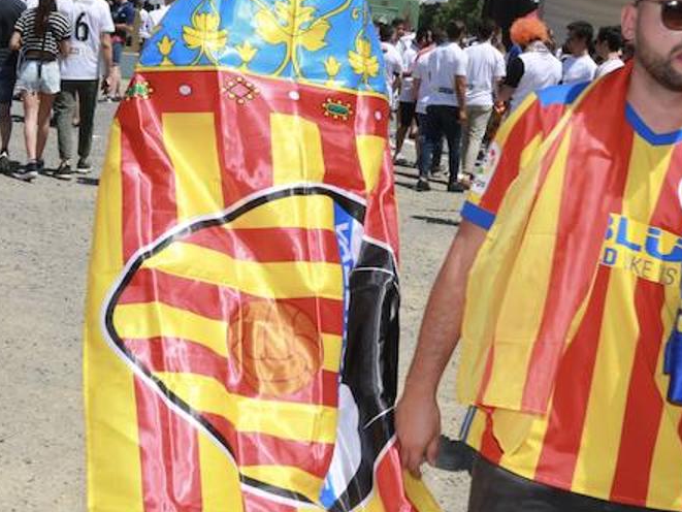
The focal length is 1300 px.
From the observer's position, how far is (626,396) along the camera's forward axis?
8.94 ft

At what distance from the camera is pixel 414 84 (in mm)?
15360

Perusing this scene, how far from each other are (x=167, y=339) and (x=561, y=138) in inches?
38.4

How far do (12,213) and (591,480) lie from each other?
793cm

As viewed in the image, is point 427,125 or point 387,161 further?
point 427,125

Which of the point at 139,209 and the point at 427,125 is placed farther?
the point at 427,125

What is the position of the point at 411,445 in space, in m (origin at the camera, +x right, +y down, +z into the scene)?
(0.16, 0.42, 2.89)

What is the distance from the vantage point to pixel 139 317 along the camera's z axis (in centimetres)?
294

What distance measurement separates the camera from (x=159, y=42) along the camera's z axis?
308 cm

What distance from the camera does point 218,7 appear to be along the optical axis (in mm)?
3065

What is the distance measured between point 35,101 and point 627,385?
9711 mm

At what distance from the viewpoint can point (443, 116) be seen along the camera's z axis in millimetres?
13880

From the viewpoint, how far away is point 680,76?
267cm

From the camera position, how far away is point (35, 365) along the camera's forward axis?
6.13m

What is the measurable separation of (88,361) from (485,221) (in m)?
0.96

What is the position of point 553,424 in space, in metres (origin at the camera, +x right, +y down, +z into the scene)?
(0.44, 0.35, 2.73)

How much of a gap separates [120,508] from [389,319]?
2.55 feet

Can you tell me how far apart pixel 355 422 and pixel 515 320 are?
0.50 metres

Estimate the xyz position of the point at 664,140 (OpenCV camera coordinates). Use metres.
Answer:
(0.67, -0.24, 2.74)

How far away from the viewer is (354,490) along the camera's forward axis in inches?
116
